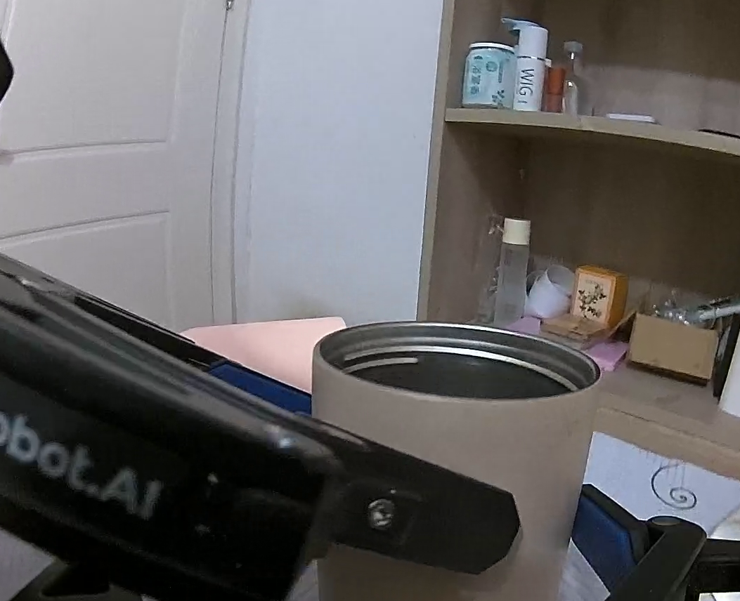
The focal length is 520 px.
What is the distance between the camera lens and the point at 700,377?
56.5cm

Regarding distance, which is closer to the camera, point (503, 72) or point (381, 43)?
point (503, 72)

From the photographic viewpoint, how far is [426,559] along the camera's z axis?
75 mm

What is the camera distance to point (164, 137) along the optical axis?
1242 millimetres

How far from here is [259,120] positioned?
1396mm

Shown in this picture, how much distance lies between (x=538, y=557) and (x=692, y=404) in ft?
1.842

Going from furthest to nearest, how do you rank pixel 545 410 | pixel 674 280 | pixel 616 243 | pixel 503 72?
pixel 616 243 → pixel 674 280 → pixel 503 72 → pixel 545 410

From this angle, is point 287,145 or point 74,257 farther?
point 287,145

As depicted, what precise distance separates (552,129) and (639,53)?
312 millimetres

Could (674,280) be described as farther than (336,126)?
No

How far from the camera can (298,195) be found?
1.351 meters

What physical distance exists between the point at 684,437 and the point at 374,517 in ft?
1.758

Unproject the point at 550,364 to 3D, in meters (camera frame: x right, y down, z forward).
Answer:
(0.047, 0.016, 0.130)

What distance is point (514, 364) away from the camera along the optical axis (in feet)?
0.449

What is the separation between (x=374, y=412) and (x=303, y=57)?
135.0cm

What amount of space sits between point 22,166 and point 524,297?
1.103 metres

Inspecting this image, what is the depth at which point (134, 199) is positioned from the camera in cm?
122.3

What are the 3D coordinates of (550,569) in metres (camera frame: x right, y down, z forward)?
(0.040, 0.060, 0.101)

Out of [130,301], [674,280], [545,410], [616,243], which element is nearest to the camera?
[545,410]

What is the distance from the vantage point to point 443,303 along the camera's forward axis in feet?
2.418

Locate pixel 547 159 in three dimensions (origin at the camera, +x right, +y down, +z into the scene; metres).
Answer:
(0.287, -0.245, 0.822)

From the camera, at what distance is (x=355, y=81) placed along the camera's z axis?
117.5cm

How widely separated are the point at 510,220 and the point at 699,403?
37.6 centimetres
